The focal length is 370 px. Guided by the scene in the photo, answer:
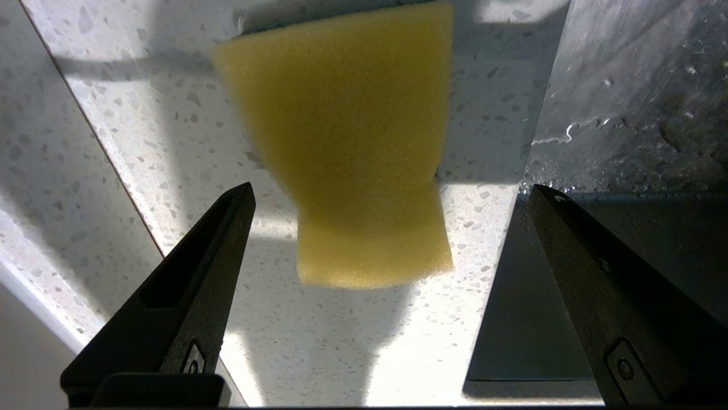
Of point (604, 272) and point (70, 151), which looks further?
point (70, 151)

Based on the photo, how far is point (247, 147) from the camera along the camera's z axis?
0.13 m

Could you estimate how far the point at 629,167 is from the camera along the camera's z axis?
1.270 feet

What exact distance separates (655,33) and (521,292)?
0.811ft

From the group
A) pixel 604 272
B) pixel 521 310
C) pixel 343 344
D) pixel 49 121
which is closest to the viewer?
pixel 604 272

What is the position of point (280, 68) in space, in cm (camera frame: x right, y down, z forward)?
(-2.3, -3.9, 10.1)

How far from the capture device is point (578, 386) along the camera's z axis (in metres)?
0.27

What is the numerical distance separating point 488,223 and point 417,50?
0.08m

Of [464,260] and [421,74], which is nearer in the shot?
[421,74]

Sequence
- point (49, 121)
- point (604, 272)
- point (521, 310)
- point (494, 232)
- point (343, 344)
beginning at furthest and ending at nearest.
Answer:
point (521, 310)
point (343, 344)
point (494, 232)
point (49, 121)
point (604, 272)

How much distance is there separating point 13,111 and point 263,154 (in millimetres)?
68

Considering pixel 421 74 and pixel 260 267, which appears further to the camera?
pixel 260 267

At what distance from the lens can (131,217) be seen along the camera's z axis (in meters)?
0.15

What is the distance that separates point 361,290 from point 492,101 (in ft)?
0.35

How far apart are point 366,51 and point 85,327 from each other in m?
0.14

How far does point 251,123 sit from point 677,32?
0.37m

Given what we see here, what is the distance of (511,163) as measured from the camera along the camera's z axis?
0.13 m

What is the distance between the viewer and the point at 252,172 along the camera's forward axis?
139 millimetres

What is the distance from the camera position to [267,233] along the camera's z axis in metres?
0.16

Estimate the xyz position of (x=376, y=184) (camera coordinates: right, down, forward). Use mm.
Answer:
(4, -9, 123)

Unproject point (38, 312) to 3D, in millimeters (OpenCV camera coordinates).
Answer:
(-113, 35, 125)

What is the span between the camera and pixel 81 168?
0.403 feet

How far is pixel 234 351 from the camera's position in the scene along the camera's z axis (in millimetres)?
223
